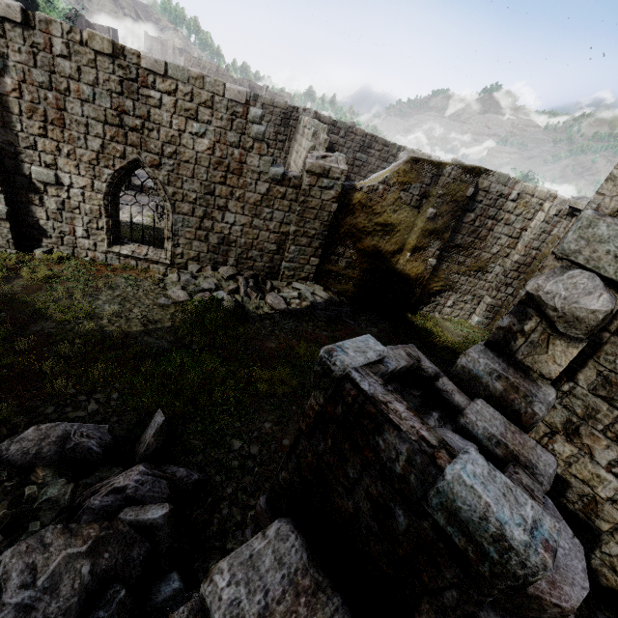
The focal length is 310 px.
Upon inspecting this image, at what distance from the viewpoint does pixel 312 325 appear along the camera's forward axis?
10938mm

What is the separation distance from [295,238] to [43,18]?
333 inches

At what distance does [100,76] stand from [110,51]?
0.69m

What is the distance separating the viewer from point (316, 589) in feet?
5.98

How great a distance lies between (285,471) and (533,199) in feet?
47.1

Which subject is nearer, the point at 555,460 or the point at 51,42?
the point at 555,460

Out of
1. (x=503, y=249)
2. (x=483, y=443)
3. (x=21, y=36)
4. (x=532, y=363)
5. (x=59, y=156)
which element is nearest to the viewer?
(x=483, y=443)

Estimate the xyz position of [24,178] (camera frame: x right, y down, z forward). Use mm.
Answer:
(-8585, -3950, 9328)

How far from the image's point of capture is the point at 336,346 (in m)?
1.94

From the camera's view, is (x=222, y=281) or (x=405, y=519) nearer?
(x=405, y=519)

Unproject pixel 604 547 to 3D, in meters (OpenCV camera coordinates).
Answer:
(5.00, 4.02, 5.22)

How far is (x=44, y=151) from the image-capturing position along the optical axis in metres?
9.05

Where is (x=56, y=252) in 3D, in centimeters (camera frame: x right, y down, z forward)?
(-868, -194, 1062)

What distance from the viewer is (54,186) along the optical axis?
31.4 ft

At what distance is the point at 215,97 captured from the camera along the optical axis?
894cm

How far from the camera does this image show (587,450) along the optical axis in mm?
5215

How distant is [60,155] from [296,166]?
895 centimetres

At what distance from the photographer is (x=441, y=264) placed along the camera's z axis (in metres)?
13.2

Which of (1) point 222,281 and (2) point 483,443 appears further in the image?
(1) point 222,281

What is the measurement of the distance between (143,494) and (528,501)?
4750mm

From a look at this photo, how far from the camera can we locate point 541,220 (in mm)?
12367

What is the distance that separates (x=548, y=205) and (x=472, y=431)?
45.2ft

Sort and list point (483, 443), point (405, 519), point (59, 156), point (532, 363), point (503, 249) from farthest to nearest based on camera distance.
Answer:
1. point (503, 249)
2. point (59, 156)
3. point (532, 363)
4. point (483, 443)
5. point (405, 519)
